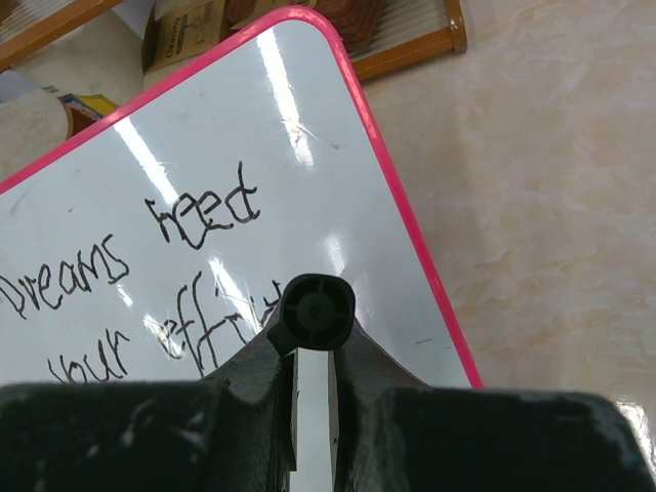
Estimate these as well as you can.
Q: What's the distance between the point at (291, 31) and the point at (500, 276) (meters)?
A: About 0.206 m apart.
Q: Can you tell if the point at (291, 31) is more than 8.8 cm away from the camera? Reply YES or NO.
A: YES
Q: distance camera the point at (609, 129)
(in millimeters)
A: About 284 mm from the camera.
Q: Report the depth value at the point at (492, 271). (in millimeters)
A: It's roughly 284 mm from the lens.
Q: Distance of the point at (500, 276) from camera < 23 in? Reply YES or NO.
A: YES
